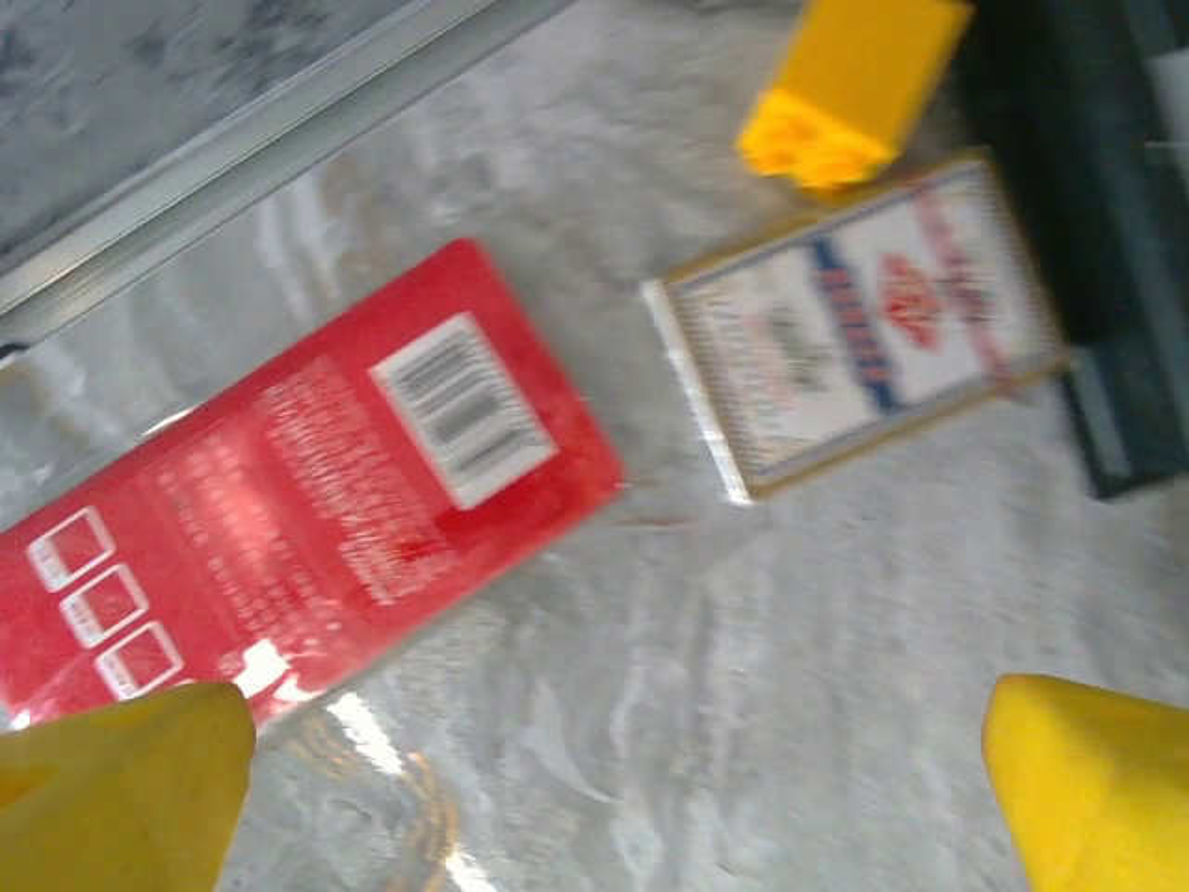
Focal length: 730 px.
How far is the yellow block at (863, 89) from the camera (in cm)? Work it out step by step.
Real span: about 3.3 cm
Edge pixels: (789, 50), (918, 119)
Apparent span = sqrt((918 - 789)^2 + (119 - 50)^2) = 146 px
Distance from the camera = focal length * real span / apparent span = 730 * 3.3 / 146 = 16.5 cm
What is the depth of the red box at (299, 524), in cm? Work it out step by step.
Real span: about 16.2 cm
Edge pixels: (10, 716), (552, 357)
Apparent span = sqrt((552 - 10)^2 + (716 - 357)^2) = 650 px
Distance from the camera = focal length * real span / apparent span = 730 * 16.2 / 650 = 18.2 cm
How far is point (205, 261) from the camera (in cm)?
18.8
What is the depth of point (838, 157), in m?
0.173
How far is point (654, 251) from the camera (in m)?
0.193
